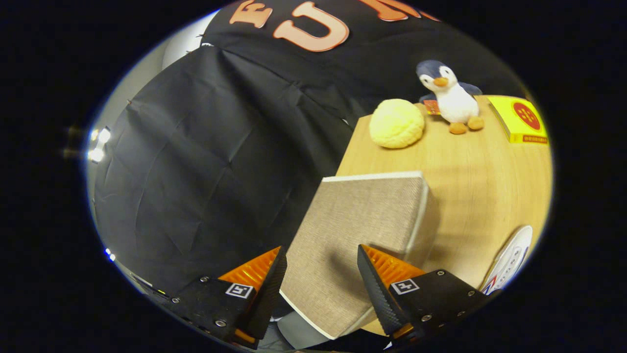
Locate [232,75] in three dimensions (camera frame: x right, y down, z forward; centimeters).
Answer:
(-48.3, -69.0, 60.2)

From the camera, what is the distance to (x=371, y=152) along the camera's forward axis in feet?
1.684

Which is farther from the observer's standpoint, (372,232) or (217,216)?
(217,216)

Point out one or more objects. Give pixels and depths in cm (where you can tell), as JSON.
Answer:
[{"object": "white shoe", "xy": [512, 262]}, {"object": "beige fabric-covered storage box", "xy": [362, 230], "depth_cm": 17.9}, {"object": "wooden table", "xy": [480, 196]}, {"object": "pale yellow fluffy ball", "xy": [396, 123], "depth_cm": 35.5}, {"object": "plush penguin", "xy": [450, 98]}, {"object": "red emblem", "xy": [520, 120]}]

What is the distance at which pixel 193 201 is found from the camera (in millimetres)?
637

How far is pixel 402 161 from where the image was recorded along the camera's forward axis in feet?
1.325

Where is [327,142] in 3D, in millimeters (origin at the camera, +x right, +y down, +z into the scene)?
(54, -274, 932)

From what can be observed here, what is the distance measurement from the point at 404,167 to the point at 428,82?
280 millimetres

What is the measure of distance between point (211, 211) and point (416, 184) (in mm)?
866

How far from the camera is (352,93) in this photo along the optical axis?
728 mm

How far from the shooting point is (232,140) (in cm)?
70.4

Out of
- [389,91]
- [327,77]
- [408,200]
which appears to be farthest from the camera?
[327,77]

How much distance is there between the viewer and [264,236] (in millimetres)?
836

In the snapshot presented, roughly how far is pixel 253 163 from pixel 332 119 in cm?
53.6

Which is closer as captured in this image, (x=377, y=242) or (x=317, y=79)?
(x=377, y=242)

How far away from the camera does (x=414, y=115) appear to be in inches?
13.07

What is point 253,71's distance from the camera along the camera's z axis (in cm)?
62.0

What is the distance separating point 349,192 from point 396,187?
2.84 inches
